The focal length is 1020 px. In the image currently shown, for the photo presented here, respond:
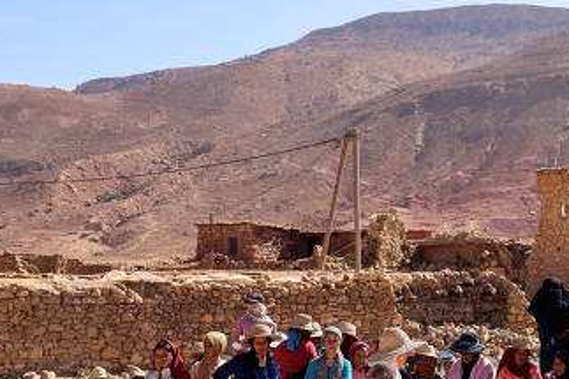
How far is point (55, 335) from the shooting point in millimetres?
13027

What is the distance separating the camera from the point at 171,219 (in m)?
62.2

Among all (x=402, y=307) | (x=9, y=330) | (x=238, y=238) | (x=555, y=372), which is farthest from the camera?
(x=238, y=238)

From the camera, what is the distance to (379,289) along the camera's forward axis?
589 inches

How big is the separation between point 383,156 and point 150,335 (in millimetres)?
61535

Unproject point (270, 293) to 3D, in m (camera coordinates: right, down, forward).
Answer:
(-0.18, 1.44, 14.19)

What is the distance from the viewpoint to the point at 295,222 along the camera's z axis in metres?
58.0

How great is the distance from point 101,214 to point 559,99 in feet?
112

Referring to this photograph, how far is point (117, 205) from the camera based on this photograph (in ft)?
218

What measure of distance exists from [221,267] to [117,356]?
42.3ft

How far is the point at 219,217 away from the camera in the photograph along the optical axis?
205 ft

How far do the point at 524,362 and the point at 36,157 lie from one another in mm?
72063

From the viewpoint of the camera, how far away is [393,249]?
78.7 feet

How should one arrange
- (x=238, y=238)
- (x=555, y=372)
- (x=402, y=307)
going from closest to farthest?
(x=555, y=372), (x=402, y=307), (x=238, y=238)

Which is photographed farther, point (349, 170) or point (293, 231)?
point (349, 170)

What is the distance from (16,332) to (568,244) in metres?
11.0

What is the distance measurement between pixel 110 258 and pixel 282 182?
16887mm

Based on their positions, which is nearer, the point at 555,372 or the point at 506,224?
the point at 555,372

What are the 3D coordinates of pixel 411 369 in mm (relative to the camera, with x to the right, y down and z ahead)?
(1104, 1570, 8801)

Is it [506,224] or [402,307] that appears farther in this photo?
[506,224]

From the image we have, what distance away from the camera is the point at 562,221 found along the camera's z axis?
1966 cm

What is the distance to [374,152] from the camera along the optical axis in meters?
75.1

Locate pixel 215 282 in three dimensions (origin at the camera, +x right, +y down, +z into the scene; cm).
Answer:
(-91, 126, 1395)
